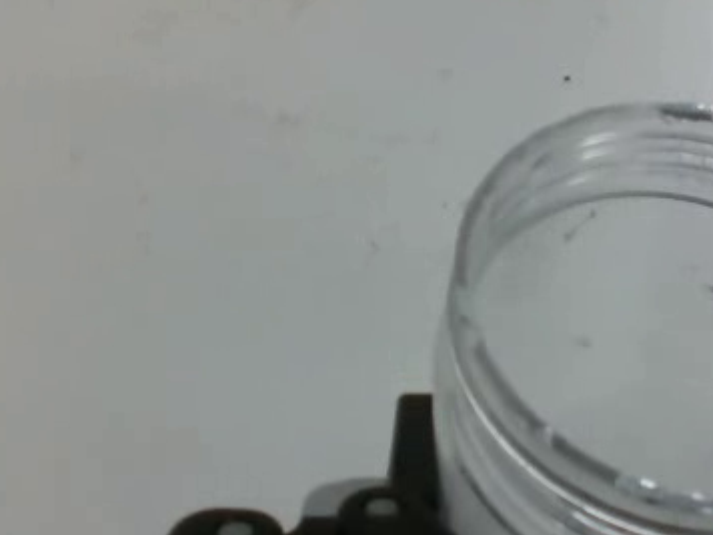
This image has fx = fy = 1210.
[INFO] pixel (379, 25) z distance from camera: 0.56 meters
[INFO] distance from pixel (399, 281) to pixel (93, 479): 0.13 meters
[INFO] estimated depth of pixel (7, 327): 0.45 meters
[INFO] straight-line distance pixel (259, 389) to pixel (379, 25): 0.21 meters
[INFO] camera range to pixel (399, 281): 0.46 meters
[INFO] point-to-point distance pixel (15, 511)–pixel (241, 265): 0.12 meters
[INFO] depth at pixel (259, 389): 0.43 meters
